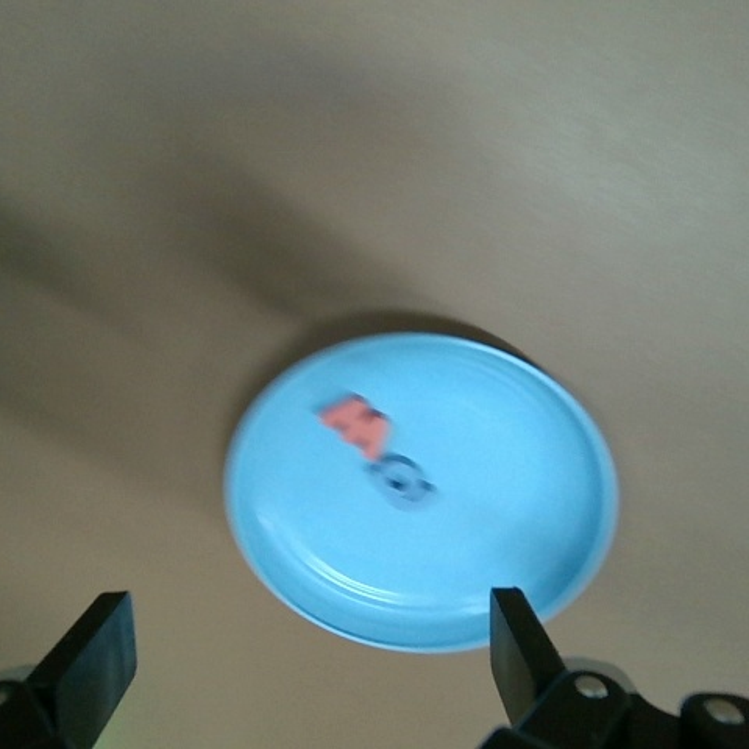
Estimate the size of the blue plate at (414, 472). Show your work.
True size ~ 19.5 cm
Edge pixels: (226, 482), (616, 503)
Size in pixels = sqrt((616 - 226)**2 + (503 - 482)**2) = 391 px
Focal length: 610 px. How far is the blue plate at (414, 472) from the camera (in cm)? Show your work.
Distance from the camera = focal length * true size / size in pixels = 610 * 19.5 / 391 = 30.4 cm
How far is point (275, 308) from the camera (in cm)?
29.7
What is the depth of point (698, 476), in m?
0.307
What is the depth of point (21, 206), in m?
0.291
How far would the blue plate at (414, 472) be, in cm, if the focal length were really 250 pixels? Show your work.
Distance from the camera = focal length * true size / size in pixels = 250 * 19.5 / 391 = 12.5 cm
